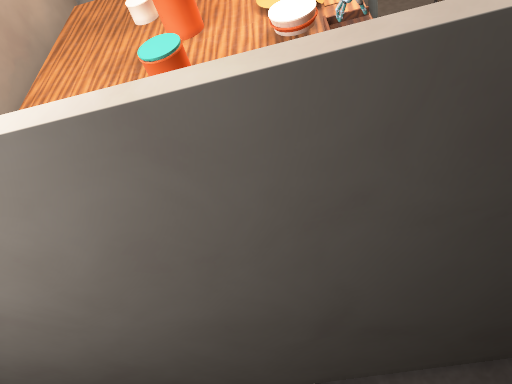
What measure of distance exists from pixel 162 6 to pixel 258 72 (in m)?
2.02

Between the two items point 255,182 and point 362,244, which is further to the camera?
point 362,244

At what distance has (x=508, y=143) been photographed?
73.1 centimetres

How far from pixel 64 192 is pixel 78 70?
6.881 ft

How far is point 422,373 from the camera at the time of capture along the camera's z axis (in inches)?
66.04

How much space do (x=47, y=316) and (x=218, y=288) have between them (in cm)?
50.2

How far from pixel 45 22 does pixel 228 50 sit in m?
1.90

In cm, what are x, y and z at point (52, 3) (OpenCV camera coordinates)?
(-170.3, -157.8, 340.3)

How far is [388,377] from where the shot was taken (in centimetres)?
169.9

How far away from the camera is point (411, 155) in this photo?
29.19 inches

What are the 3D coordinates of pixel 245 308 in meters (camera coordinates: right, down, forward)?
(-0.030, 0.336, 1.174)

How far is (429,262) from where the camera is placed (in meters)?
1.03

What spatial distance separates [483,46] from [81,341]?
131.7cm

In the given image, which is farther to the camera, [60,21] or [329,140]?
[60,21]

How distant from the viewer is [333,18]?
2.14 m

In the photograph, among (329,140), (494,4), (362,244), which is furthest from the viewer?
(362,244)

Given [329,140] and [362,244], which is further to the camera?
[362,244]

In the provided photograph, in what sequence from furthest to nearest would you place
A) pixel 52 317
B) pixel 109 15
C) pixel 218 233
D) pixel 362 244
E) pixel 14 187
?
pixel 109 15
pixel 52 317
pixel 362 244
pixel 218 233
pixel 14 187

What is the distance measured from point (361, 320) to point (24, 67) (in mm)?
2848

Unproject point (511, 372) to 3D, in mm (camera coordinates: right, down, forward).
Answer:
(1008, 712, 1604)

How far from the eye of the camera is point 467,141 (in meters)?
0.72

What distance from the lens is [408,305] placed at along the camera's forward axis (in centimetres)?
121.6

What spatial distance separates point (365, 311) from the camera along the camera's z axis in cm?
123.2
